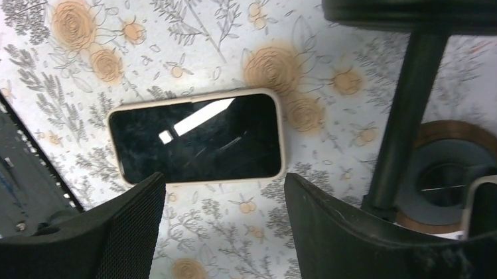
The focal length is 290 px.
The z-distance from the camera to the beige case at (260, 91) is 22 centimeters.
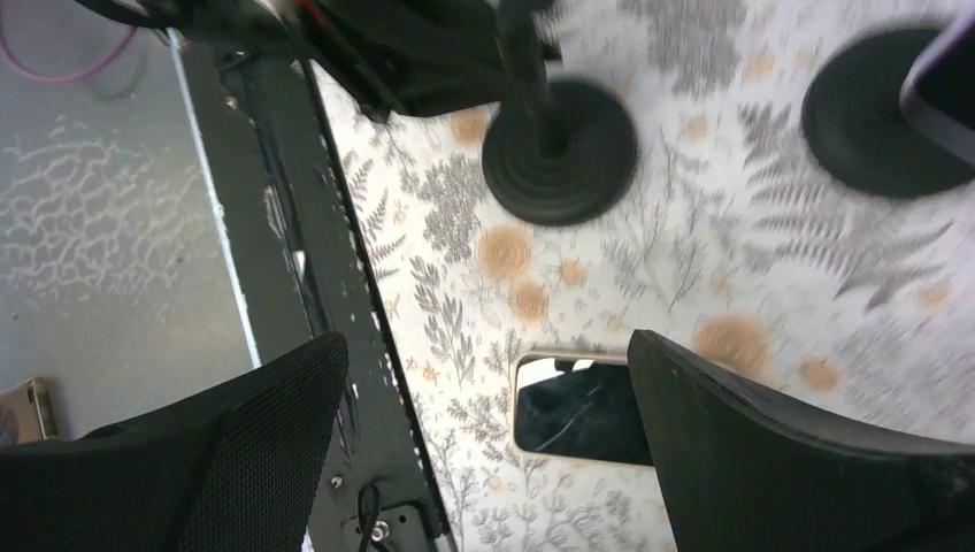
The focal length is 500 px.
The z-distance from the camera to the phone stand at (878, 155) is 30 centimeters.
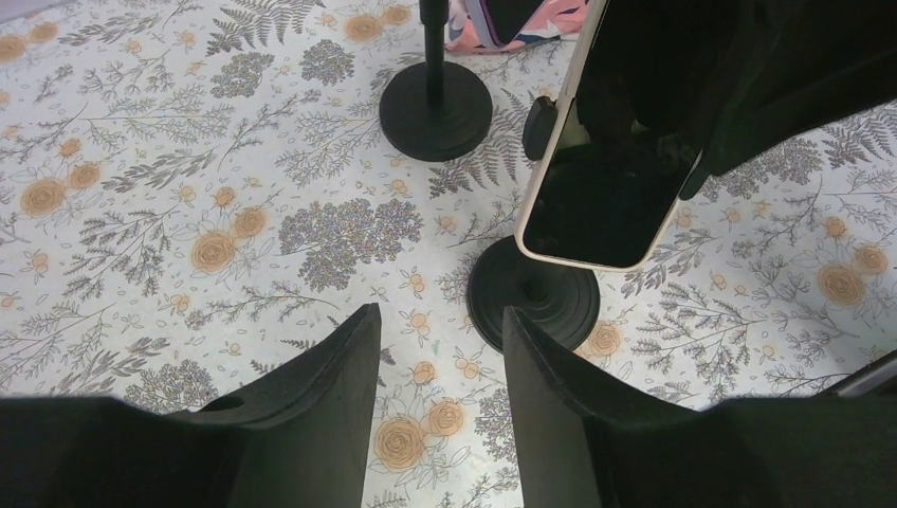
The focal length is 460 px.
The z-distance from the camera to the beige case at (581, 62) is 19 centimeters.
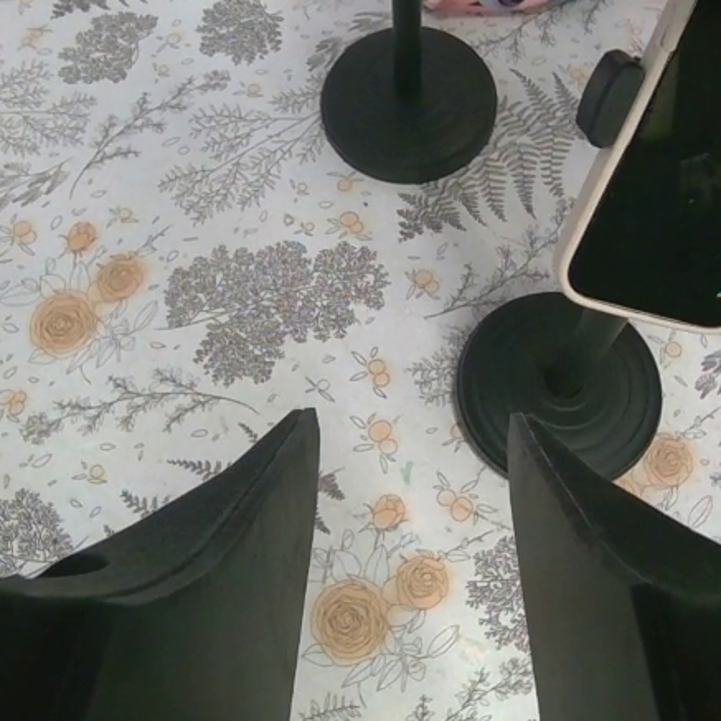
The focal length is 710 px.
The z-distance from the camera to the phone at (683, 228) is 22 centimeters.
